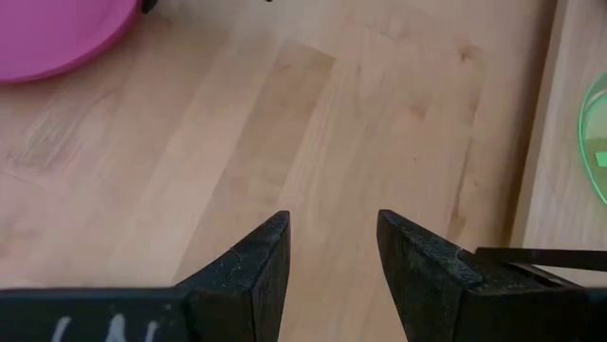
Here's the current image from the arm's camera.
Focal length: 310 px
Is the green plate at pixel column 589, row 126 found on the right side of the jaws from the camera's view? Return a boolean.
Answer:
true
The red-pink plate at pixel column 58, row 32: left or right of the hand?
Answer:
left
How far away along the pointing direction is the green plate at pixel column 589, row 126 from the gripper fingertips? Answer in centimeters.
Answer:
14.7 cm
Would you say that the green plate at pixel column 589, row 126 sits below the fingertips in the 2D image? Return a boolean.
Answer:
false
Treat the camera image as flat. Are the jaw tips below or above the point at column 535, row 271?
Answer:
above
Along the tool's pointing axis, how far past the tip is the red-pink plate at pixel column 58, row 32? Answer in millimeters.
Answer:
161 mm
